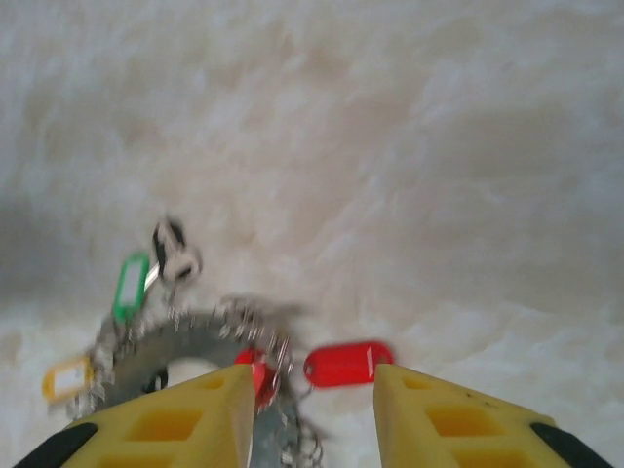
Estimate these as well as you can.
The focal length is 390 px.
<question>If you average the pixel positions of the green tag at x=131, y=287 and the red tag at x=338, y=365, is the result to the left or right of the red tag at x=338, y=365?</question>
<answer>Left</answer>
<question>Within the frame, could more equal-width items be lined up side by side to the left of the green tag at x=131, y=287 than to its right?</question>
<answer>No</answer>
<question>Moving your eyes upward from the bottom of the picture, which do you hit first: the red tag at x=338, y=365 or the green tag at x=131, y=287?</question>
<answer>The red tag</answer>
